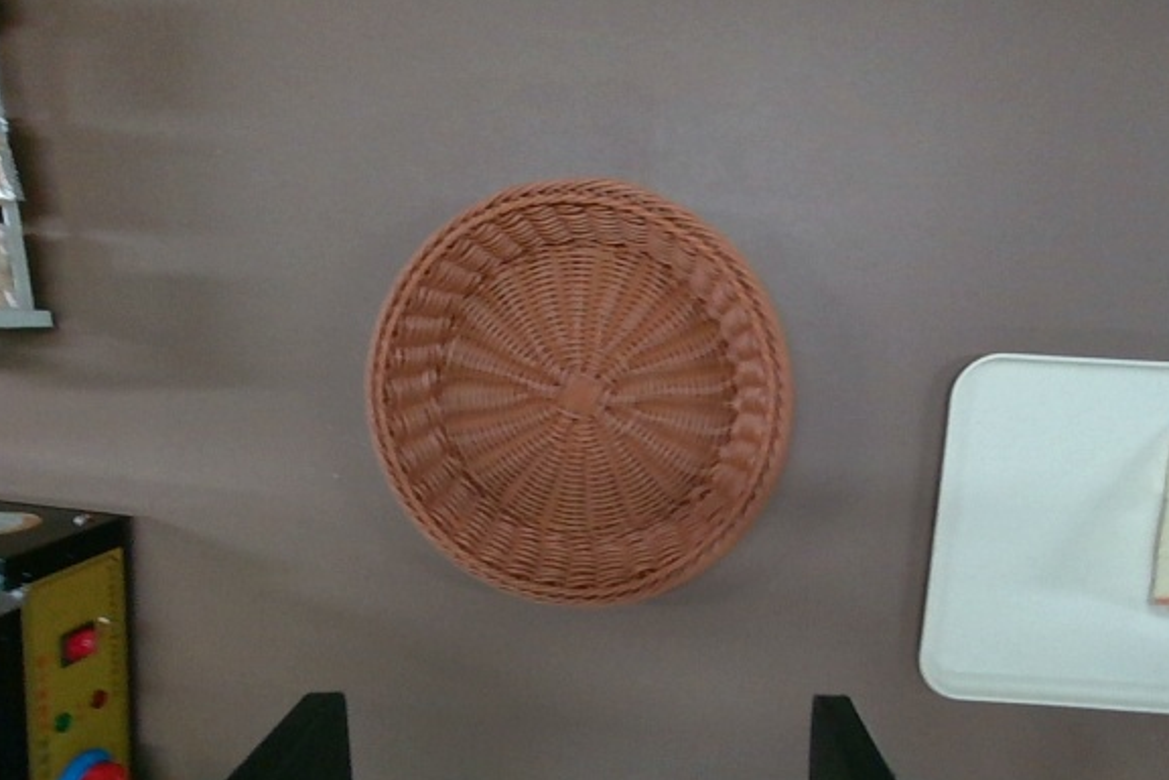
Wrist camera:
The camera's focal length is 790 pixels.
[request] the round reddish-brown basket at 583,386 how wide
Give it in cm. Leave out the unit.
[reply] 28.9
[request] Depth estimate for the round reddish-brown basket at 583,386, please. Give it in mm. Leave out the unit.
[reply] 580
